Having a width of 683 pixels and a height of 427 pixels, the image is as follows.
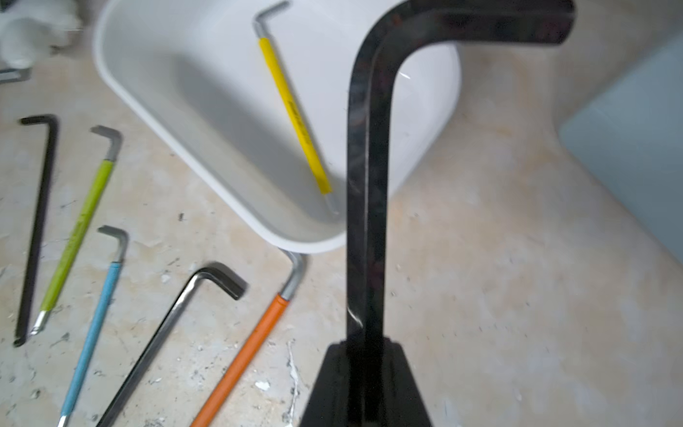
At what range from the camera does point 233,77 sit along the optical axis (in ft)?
0.91

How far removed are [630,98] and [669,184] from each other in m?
0.06

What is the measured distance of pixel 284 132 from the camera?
264 mm

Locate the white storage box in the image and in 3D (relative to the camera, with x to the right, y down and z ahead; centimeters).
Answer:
[187, 42], at (-13.7, -14.3, 28.1)

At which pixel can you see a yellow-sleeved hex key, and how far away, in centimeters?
[295,112], 25.7 centimeters

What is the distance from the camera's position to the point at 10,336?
29.1 cm

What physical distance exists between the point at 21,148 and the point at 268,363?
0.30m

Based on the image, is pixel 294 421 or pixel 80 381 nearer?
pixel 294 421

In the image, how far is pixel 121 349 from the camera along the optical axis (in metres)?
0.27

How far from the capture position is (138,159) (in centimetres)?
28.7

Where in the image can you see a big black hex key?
(371, 153)

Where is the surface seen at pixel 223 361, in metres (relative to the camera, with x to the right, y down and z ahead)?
(-0.087, 0.101, 0.259)

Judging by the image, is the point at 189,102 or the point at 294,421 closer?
the point at 294,421

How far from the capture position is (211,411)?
9.76 inches

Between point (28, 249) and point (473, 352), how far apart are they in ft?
1.22

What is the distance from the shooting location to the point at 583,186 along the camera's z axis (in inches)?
8.95

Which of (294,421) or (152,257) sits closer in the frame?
(294,421)

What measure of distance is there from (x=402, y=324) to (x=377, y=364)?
0.521ft

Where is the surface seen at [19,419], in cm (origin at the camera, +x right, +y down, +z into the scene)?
(-25.3, 14.9, 28.2)

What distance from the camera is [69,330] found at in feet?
0.93
